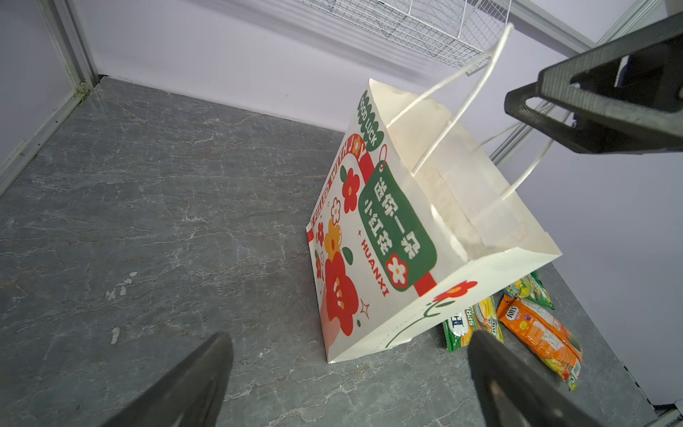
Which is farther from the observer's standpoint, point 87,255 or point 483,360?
point 87,255

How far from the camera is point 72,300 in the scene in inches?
10.82

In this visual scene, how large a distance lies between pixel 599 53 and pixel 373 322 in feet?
0.759

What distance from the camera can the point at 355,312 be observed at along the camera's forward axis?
25.6 cm

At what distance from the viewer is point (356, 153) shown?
25.7 centimetres

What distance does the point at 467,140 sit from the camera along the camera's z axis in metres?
0.272

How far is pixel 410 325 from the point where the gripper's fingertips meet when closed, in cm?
17.9

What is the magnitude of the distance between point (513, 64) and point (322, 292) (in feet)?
2.531

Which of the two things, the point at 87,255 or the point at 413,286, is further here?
the point at 87,255

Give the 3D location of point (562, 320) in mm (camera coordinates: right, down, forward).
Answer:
(503, 239, 556)

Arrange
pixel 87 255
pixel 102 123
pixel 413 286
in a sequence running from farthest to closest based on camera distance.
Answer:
pixel 102 123 > pixel 87 255 > pixel 413 286

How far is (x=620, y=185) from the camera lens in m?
0.628

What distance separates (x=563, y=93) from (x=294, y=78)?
0.572 metres

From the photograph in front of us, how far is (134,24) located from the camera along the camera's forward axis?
46.5cm

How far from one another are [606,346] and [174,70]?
115.1 centimetres

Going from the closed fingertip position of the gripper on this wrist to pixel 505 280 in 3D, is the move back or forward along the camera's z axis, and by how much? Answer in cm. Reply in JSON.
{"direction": "forward", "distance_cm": 11.1}

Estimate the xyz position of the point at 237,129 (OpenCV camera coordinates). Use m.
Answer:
(-0.245, -0.171, 0.540)

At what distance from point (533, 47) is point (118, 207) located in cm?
97.7

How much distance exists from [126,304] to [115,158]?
24.3cm

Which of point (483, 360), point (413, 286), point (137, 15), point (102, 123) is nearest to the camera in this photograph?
point (483, 360)

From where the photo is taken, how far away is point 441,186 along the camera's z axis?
11.66 inches

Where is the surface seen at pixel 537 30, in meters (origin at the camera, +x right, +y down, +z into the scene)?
(0.486, -0.426, 0.607)

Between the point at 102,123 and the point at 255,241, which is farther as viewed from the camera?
the point at 102,123

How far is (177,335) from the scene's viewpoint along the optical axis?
290mm

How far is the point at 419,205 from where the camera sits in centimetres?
16.9

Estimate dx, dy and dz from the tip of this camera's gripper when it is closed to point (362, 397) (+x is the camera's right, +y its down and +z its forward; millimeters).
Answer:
(22, 183, 226)

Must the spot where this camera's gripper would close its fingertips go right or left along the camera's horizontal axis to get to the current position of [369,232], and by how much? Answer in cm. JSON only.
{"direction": "right", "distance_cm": 2.3}
